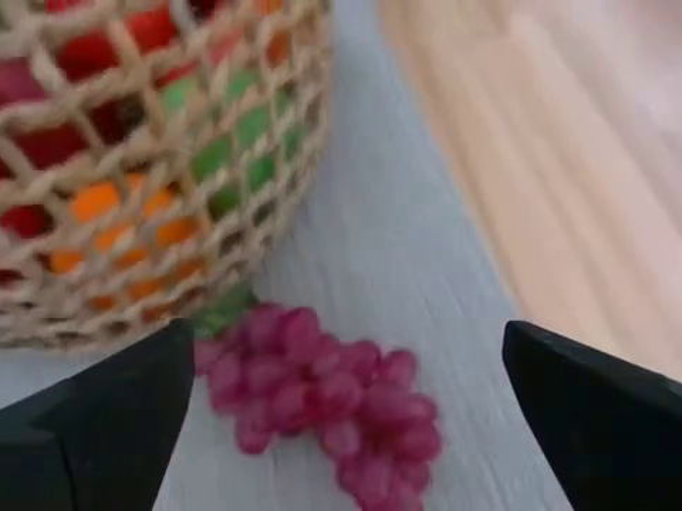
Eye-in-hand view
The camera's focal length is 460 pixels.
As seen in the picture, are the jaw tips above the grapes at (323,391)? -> Yes.
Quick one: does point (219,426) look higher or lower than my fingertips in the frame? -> Point (219,426) is lower in the frame.
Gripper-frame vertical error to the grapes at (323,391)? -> Target offset 2.3 inches down.
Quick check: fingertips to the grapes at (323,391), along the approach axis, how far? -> Approximately 2.3 inches.
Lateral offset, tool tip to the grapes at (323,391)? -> 0.3 inches left, roughly.
